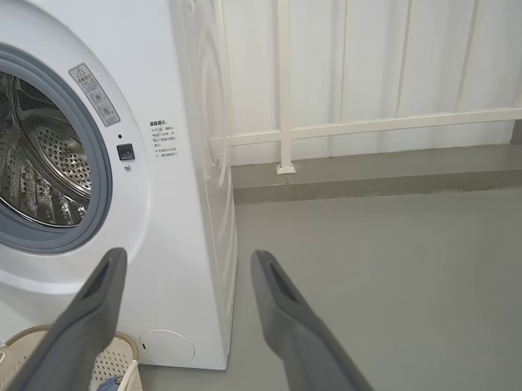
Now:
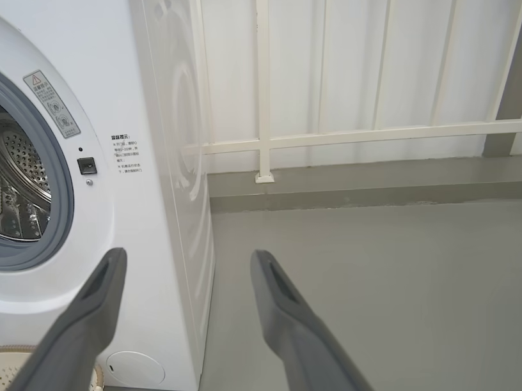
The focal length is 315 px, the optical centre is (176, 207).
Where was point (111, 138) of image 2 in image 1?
[150, 124]
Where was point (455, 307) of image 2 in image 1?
[482, 292]
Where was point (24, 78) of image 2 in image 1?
[69, 71]
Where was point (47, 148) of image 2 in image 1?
[89, 136]
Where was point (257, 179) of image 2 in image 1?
[278, 170]
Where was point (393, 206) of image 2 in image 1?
[417, 195]
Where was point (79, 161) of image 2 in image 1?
[118, 147]
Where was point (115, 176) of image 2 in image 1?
[152, 160]
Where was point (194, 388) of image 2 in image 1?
[223, 366]
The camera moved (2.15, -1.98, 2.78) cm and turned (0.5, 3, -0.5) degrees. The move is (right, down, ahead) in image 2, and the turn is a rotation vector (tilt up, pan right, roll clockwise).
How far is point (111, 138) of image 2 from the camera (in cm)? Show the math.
Match in image 1: (150, 124)
Lens distortion: small
With the camera's turn undone = (150, 124) rotated by (-0.5, -3, 0.5) degrees = (134, 126)
Shift in x = 134 - 111 = 23 px
Pixels from centre = 134 - 176 = -42 px
Depth = (focal length · move right - pixels from centre · move ahead) / shift = (315 · 2.15 - (-42) · 2.78) / 23 = (677.25 - (-116.76)) / 23 = 794.01 / 23 = 34.5 cm
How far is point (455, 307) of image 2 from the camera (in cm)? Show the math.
Match in image 1: (482, 292)
Lens distortion: too large to triangulate
Depth ≈ 65.1 cm
